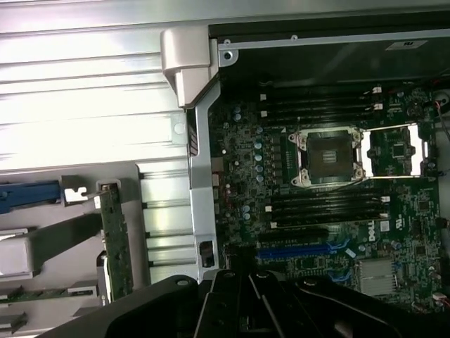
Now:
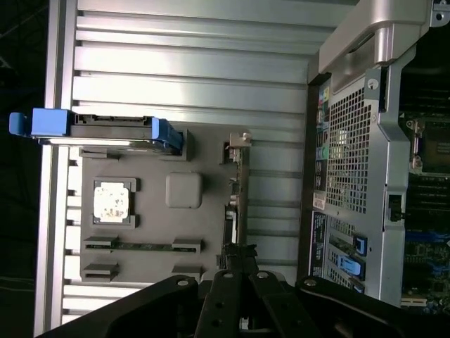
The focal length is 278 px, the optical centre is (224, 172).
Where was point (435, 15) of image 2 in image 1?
[223, 54]
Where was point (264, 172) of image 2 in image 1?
[157, 204]
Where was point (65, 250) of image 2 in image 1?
out of view
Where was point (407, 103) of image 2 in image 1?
[287, 117]
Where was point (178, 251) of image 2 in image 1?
[76, 294]
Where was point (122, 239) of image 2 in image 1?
[25, 288]
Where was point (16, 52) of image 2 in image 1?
out of view
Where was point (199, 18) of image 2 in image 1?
[72, 59]
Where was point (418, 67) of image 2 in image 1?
[291, 81]
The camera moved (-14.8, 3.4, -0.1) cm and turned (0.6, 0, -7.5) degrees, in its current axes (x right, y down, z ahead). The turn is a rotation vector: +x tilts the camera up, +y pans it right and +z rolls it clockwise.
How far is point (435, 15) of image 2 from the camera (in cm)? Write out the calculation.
In image 1: (223, 54)
Lens distortion: small
Without the rotation = (223, 54) rotated by (-0.6, 0, 7.5) degrees = (238, 58)
Shift in x = 238 − 435 = -197 px
Pixels from centre = 238 − 224 = 14 px
Depth = (focal length × move right − pixels from centre × move ahead) ÷ shift = (278 × (-14.8) − 14 × (-0.1)) ÷ (-197) = (-4114.4 − (-1.4)) ÷ (-197) = -4113 ÷ (-197) = 20.9 cm
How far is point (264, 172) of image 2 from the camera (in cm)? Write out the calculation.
In image 1: (157, 204)
Lens distortion: small
Without the rotation = (157, 204) rotated by (-0.6, 0, 7.5) degrees = (153, 198)
Shift in x = 153 − 264 = -111 px
Pixels from centre = 153 − 224 = -71 px
Depth = (focal length × move right − pixels from centre × move ahead) ÷ shift = (278 × (-14.8) − (-71) × (-0.1)) ÷ (-111) = (-4114.4 − 7.1) ÷ (-111) = -4121.5 ÷ (-111) = 37.1 cm
